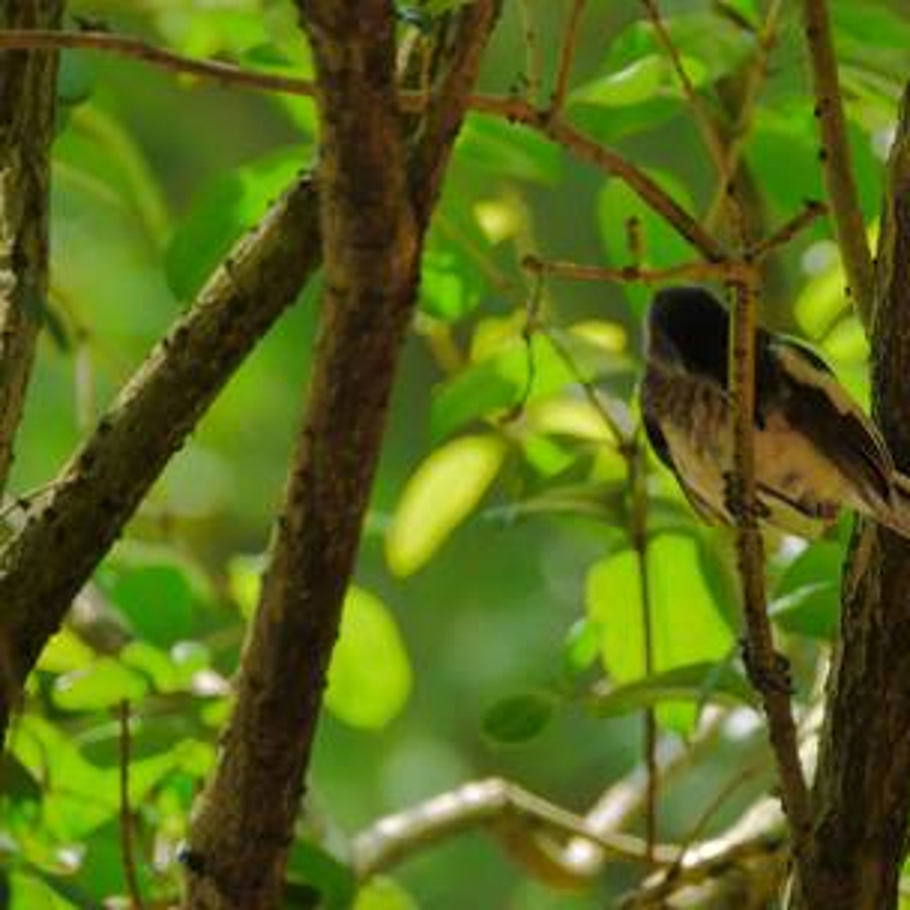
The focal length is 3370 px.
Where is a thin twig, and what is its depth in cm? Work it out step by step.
Location: (752, 576)
Opposite edges: (734, 282), (800, 851)
Size in pixels = √((800 - 734)² + (851 - 282)²) = 573 px
Real size ≈ 15.6 cm
Depth = focal length · real size / size in pixels = 3370 · 15.6 / 573 = 91.7 cm
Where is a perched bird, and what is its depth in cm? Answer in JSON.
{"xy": [800, 444], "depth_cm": 100.2}
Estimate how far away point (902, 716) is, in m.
0.923
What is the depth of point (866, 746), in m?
0.924
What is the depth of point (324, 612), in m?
0.915
